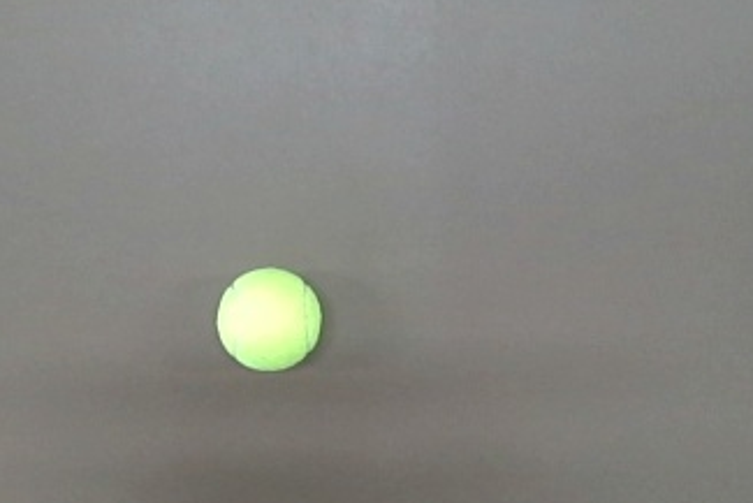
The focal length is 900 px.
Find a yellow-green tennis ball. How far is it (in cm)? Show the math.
Location: (272, 309)
Endpoints: (218, 319), (320, 319)
Span in pixels = 320 - 218 = 102 px
Actual span: about 6.4 cm
Depth = focal length * actual span / span in pixels = 900 * 6.4 / 102 = 56.5 cm
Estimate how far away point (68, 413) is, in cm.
62.4
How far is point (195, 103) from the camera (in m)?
0.60
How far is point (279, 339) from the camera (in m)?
0.56
